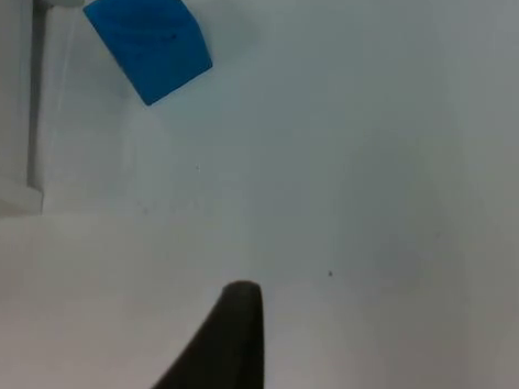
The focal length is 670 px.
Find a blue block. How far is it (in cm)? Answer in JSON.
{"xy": [142, 21], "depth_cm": 38.0}
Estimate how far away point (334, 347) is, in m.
0.358
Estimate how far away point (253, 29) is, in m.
0.436
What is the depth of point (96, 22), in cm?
38.2
